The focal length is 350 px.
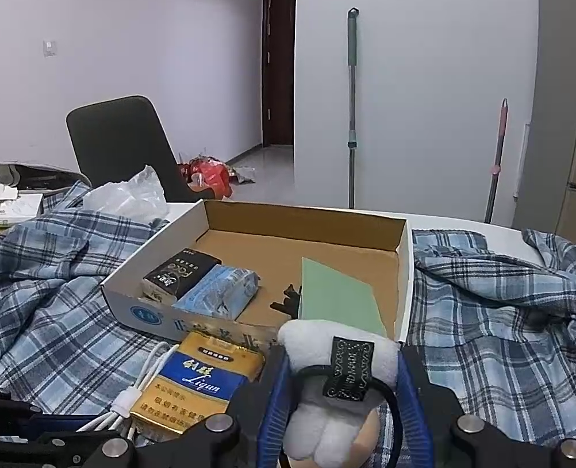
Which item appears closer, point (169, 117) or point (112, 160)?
point (112, 160)

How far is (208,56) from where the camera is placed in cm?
289.9

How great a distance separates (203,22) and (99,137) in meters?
2.356

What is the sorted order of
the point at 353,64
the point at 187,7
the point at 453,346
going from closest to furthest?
1. the point at 453,346
2. the point at 353,64
3. the point at 187,7

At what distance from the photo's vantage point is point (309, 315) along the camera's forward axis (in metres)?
0.231

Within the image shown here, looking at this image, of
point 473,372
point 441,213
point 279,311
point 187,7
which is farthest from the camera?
point 187,7

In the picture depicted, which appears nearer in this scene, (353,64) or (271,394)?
(271,394)

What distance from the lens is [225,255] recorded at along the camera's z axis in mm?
372

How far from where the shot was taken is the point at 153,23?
2107mm

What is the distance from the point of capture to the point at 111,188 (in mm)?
454

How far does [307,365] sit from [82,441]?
5.23 inches

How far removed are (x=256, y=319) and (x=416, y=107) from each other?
3.995 ft

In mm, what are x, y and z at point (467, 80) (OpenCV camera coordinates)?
(649, -599, 1124)

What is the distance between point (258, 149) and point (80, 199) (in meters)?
3.771

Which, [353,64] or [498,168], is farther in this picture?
[353,64]

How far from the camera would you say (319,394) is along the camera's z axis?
0.106 metres

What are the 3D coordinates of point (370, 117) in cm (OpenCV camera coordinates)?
(31.1, -46.2, 131.1)

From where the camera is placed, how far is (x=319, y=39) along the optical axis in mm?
1246

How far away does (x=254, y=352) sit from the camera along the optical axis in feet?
0.737

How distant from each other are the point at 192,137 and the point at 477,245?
286.3 cm

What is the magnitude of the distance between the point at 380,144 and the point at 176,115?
191.7 centimetres

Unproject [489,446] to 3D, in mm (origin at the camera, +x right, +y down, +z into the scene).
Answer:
(43, 46, 58)

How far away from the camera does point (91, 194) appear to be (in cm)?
43.2
